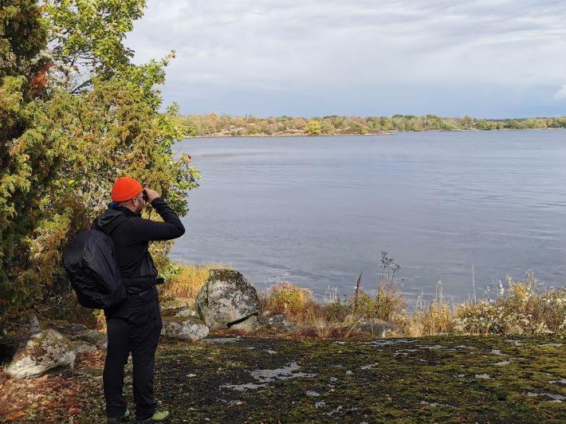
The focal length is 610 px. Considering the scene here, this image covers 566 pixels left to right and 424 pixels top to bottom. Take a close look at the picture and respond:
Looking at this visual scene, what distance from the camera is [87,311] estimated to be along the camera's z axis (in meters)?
11.4

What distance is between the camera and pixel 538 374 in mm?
6647

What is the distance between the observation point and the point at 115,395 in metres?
5.92

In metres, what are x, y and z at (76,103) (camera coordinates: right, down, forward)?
(-4.03, -2.13, 12.28)

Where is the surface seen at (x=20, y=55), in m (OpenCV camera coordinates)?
(-3.50, -2.10, 8.45)

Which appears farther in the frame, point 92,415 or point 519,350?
point 519,350

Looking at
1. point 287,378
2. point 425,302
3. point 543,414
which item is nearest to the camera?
point 543,414

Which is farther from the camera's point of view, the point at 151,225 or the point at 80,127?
the point at 80,127

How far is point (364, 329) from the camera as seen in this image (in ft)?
41.7

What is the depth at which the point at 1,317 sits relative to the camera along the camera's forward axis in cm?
783

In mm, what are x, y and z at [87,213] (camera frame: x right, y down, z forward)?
(-3543, 20, 11430)

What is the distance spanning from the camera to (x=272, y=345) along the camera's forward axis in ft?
29.5

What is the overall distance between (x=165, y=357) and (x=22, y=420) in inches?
93.8

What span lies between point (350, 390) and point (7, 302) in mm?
4229

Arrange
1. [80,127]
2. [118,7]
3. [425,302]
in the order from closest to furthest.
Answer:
[80,127] < [118,7] < [425,302]

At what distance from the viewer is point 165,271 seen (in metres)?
13.2

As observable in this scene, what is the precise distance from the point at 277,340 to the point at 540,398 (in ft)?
14.6

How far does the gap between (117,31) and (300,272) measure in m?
15.4

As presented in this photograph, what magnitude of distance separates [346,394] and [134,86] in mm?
8950

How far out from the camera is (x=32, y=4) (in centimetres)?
824

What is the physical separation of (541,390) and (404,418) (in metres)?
1.62

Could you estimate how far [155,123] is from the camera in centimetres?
1250
